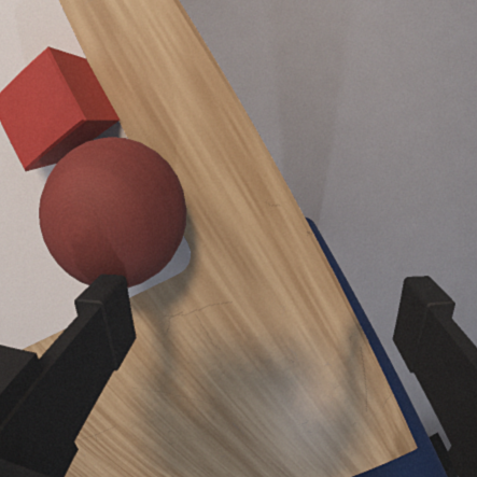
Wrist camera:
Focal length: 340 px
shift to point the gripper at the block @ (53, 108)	left: 8 cm, then up: 7 cm
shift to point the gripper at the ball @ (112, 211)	left: 5 cm, then up: 3 cm
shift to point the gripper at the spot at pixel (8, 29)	left: 13 cm, then up: 12 cm
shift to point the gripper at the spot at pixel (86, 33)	left: 8 cm, then up: 10 cm
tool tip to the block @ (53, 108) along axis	2 cm
